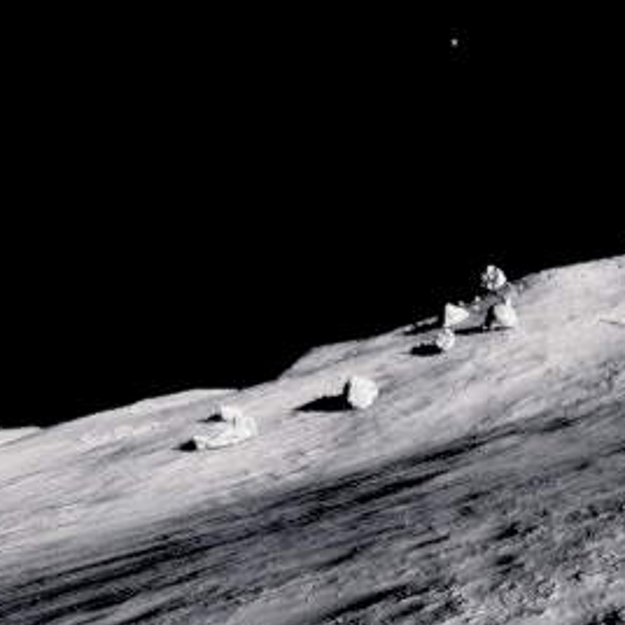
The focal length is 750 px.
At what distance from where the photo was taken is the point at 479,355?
54583 millimetres

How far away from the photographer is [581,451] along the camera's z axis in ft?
50.4

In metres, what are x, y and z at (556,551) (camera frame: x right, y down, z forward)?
(2.27, 2.22, 6.44)

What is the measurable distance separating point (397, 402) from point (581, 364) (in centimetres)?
1186

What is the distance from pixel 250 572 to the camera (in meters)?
9.59

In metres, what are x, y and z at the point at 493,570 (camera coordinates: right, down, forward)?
(1.63, 2.33, 6.31)

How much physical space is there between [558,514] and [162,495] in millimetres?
33279

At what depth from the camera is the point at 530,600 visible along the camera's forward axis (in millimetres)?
5142

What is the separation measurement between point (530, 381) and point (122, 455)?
26212mm

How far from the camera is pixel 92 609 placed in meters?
9.76

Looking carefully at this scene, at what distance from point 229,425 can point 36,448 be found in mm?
18911

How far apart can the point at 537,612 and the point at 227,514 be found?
773 inches

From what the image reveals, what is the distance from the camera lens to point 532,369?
46.7m

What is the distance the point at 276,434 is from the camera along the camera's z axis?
4653 centimetres

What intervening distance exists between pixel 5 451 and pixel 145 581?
5219 centimetres

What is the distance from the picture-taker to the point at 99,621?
28.4ft

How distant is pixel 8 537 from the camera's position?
115 feet

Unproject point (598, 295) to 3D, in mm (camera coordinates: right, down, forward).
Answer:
(27789, -1683, 70277)
